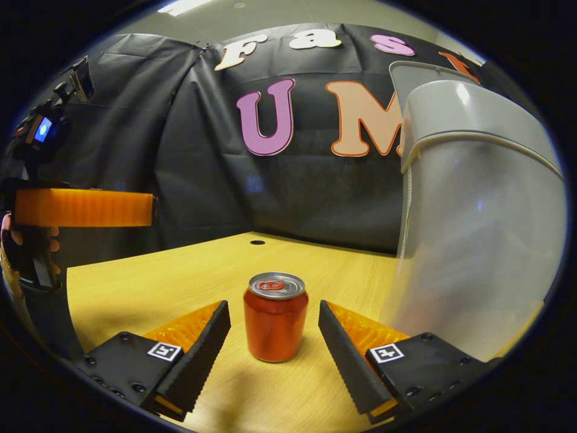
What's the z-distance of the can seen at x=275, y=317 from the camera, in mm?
The depth is 143 millimeters.
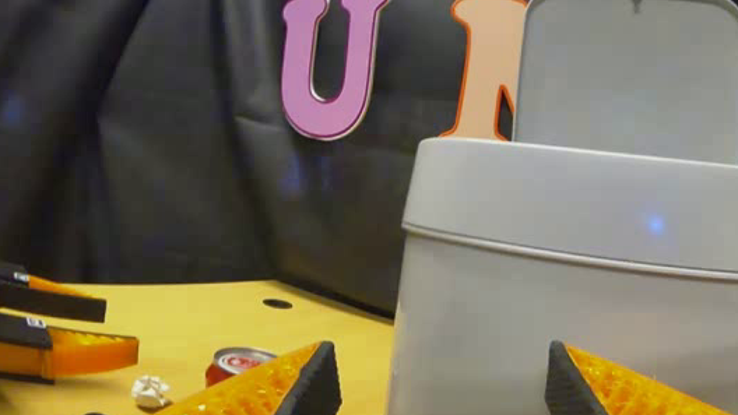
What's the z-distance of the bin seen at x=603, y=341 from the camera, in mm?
The depth is 138 millimeters.
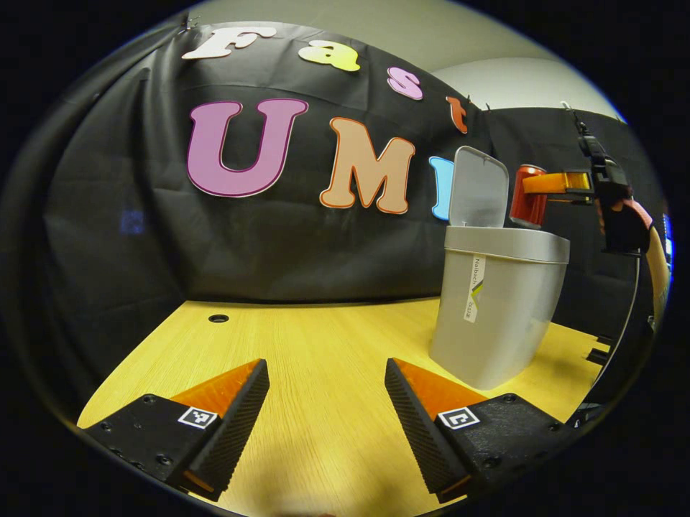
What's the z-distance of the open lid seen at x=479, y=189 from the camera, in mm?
The depth is 381 millimeters.
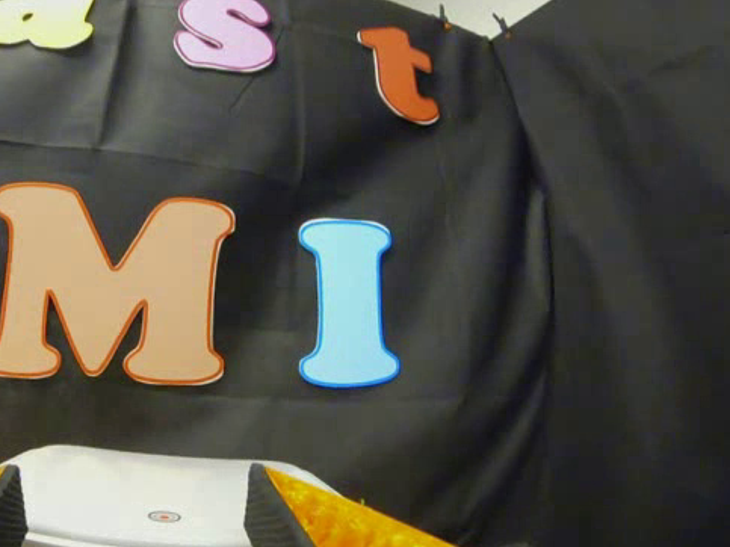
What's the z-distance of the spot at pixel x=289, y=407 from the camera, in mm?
The depth is 693 millimeters.
